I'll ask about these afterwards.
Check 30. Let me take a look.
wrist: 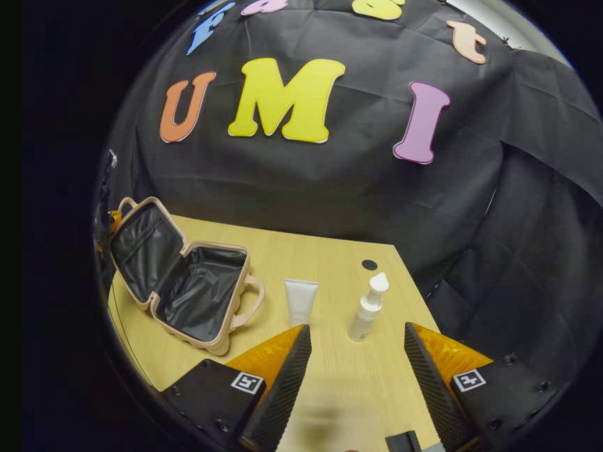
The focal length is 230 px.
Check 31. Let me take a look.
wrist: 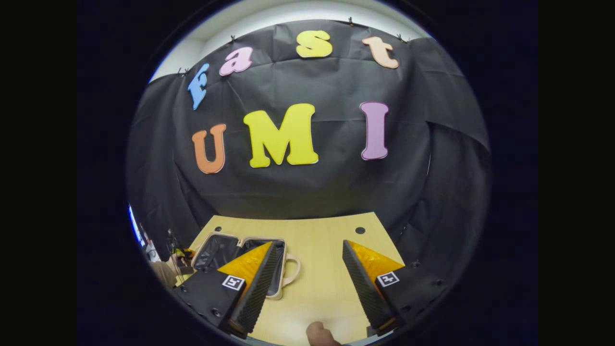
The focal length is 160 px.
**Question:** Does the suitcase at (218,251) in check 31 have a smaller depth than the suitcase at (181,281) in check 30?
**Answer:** No

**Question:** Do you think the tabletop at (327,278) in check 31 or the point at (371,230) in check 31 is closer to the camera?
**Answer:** The tabletop at (327,278) in check 31

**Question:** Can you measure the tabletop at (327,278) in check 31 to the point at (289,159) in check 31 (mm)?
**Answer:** 633 mm

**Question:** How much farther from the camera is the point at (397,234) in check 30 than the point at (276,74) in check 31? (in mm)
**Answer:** 279 mm

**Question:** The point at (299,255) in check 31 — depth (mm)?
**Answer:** 660 mm

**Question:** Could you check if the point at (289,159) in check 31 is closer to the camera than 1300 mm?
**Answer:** Yes

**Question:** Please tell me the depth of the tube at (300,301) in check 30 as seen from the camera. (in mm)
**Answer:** 402 mm

